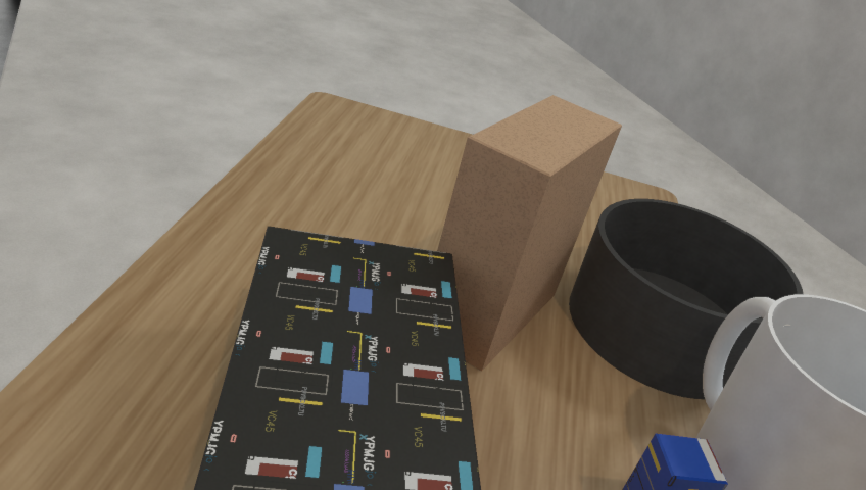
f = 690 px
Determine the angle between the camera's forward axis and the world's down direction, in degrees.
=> 57°
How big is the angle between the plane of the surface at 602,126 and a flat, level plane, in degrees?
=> 0°
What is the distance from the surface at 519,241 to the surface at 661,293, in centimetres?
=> 9.2 centimeters
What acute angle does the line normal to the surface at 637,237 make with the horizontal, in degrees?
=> 2°
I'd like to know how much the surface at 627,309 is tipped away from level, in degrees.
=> 88°
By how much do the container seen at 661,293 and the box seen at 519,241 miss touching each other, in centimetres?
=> 0.9 centimeters
